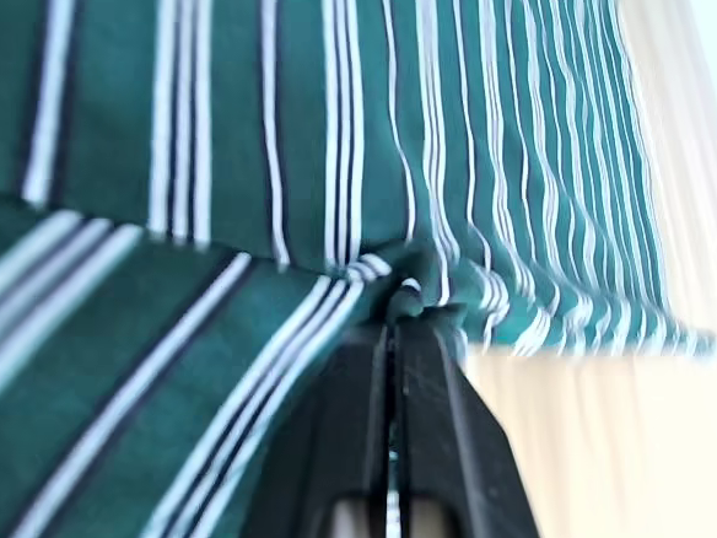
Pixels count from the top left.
The distance between the lens and pixel [344, 369] is 70 millimetres.
Straight-line distance, pixel [170, 324] to pixel [344, 369]: 45 millimetres.
Straight-line distance, pixel [38, 138] to pixel [0, 450]: 67 millimetres.
The depth of pixel [38, 138] is 86 millimetres.
The distance from the camera to pixel [10, 188] is 80 millimetres.
The distance from the camera to pixel [9, 369] is 74 millimetres.
The distance from the camera to pixel [0, 450] is 70 millimetres.
